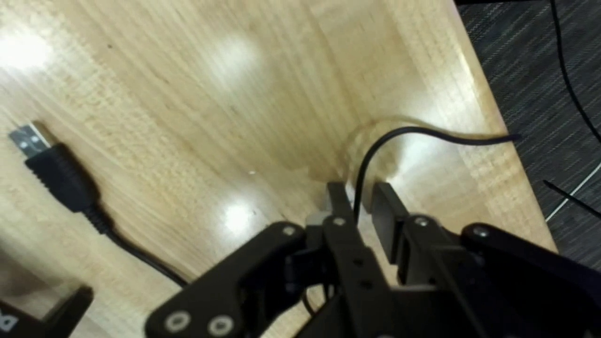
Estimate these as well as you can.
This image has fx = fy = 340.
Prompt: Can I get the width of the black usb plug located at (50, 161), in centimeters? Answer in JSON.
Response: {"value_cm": 1.7}

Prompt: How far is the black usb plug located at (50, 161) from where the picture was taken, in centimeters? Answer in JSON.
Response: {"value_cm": 14.5}

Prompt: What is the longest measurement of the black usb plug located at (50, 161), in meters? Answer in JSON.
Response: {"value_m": 0.057}

